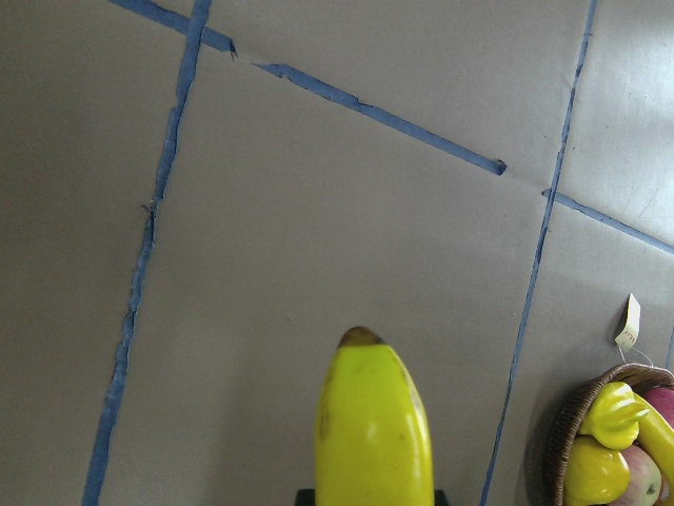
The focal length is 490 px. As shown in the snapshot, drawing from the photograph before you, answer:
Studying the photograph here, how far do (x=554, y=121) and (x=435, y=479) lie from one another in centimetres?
37.9

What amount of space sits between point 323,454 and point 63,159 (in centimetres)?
21.9

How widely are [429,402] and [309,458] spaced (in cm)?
13.0

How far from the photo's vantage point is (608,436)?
53.6 centimetres

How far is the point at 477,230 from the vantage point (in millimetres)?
460

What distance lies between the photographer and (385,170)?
389mm

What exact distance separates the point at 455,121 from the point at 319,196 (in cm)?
15.3

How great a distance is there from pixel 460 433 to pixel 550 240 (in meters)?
0.23

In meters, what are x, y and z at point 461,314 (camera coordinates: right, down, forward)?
(0.117, 0.055, 0.462)

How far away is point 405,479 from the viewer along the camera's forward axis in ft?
0.41

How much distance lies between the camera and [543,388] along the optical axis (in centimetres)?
55.7

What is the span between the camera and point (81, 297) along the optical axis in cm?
27.5

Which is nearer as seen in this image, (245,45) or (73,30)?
(73,30)

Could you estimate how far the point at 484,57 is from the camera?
0.44 meters

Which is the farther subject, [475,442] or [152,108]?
[475,442]

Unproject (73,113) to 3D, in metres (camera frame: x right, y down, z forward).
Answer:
(-0.141, -0.076, 0.261)

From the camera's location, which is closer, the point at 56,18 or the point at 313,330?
the point at 56,18

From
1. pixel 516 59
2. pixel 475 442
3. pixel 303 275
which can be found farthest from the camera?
pixel 475 442

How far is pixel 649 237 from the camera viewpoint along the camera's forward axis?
2.180 ft

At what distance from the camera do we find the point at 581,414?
20.74 inches

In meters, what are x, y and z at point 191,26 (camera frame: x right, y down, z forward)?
(-0.087, -0.136, 0.290)

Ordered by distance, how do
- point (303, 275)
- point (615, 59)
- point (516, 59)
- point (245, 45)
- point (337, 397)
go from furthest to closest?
point (615, 59) → point (516, 59) → point (303, 275) → point (245, 45) → point (337, 397)

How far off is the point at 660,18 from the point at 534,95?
285mm
